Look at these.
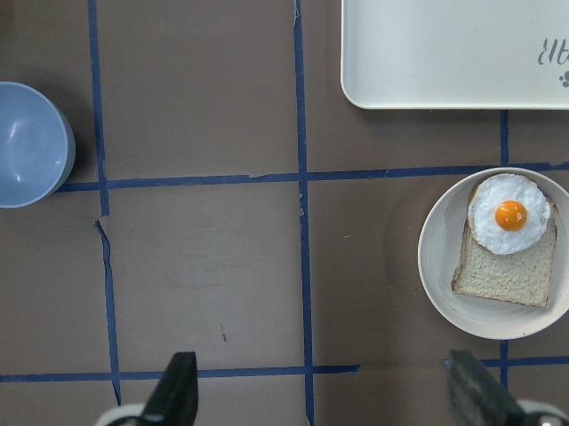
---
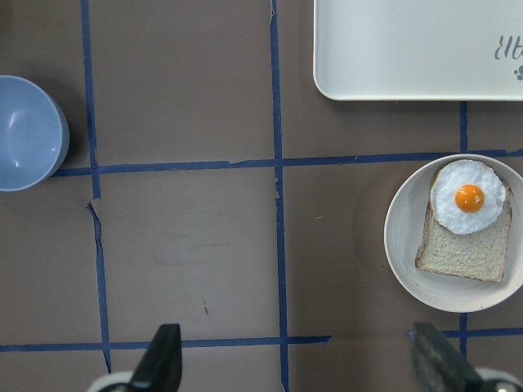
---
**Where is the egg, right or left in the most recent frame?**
right

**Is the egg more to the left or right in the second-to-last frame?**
right

